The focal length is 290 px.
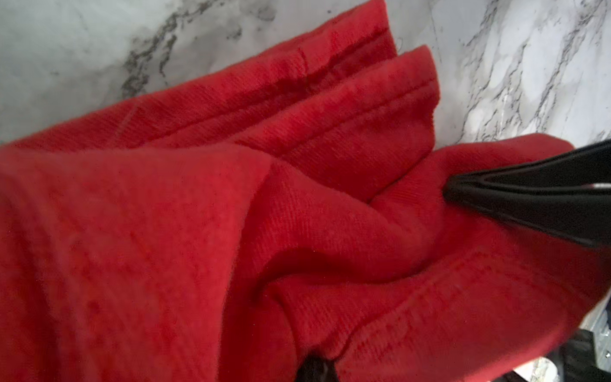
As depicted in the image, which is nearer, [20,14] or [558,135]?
[20,14]

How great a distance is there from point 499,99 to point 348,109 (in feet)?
0.419

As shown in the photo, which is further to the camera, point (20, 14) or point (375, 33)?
point (375, 33)

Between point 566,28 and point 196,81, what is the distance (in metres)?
0.253

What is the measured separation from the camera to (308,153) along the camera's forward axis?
3.90 inches

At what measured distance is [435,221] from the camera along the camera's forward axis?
0.384ft

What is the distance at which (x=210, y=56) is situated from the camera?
9.3cm

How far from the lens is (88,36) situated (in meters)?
0.078

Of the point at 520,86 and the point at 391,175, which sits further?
the point at 520,86

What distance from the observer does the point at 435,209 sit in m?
0.119

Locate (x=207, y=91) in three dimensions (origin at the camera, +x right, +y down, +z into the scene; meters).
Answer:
(-0.029, -0.028, 0.089)

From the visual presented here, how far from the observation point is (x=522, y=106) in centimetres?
19.1

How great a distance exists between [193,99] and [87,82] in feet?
0.088

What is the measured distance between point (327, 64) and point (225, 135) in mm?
44

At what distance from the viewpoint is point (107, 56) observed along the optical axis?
0.264ft

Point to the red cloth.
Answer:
[151,254]

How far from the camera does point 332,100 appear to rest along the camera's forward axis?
0.330 ft

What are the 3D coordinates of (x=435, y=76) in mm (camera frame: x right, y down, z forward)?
(54, -44, 123)
